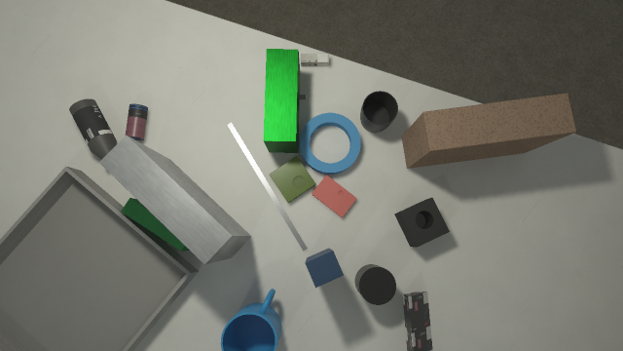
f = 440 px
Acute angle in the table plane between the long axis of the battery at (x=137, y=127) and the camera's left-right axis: 86 degrees
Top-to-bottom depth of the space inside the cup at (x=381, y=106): 6.3 cm
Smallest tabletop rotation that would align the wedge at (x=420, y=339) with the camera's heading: 2 degrees
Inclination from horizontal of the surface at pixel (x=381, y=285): 0 degrees
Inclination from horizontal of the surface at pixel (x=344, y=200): 1 degree
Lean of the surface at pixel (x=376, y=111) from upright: 90 degrees
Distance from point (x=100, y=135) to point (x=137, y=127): 6.3 cm
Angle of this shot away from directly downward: 8 degrees
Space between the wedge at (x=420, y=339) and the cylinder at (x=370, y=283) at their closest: 2.8 cm
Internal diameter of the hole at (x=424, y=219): 3.1 cm
